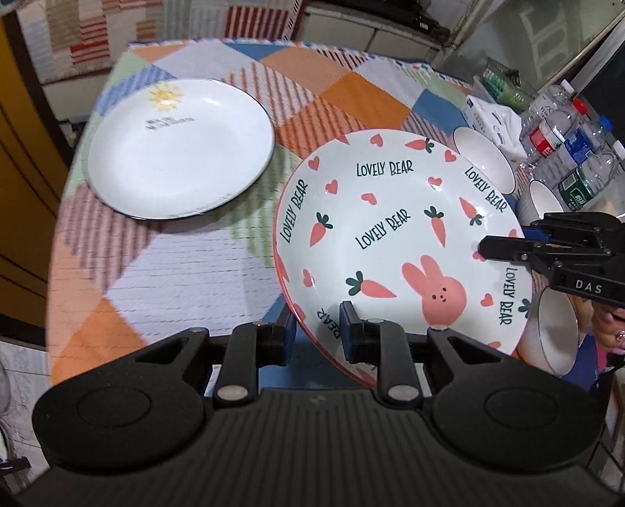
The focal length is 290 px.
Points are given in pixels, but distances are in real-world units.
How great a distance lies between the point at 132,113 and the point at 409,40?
135.1cm

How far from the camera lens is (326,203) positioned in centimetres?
19.9

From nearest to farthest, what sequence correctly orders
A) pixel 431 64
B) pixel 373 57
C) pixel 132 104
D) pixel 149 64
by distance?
pixel 132 104
pixel 149 64
pixel 373 57
pixel 431 64

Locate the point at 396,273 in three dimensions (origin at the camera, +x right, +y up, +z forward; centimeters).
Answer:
(5.4, -2.1, 19.1)

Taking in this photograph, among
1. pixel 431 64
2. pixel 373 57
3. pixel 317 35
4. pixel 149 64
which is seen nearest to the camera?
pixel 149 64

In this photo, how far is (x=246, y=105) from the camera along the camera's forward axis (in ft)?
0.914

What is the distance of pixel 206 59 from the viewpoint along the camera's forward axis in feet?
1.126

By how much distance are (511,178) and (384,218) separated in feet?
0.922

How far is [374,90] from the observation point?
0.402 m

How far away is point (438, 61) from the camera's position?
3.841ft

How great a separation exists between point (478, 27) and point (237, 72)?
1.118 metres

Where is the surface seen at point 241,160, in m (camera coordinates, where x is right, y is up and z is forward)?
(-0.071, 0.077, 0.265)

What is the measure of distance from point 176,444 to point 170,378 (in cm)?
2.3

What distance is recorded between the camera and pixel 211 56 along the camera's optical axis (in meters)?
0.348

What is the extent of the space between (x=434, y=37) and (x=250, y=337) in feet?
5.146

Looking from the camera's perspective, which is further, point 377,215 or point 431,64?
point 431,64

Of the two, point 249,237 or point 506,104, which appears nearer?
point 249,237

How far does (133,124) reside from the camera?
0.251 meters

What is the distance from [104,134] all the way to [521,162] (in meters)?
0.614

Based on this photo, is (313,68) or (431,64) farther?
(431,64)

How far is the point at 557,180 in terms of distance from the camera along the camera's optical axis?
0.404m

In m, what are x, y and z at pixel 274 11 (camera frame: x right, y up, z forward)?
(-0.166, 0.914, 0.881)

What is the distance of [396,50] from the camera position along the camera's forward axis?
116.4 centimetres
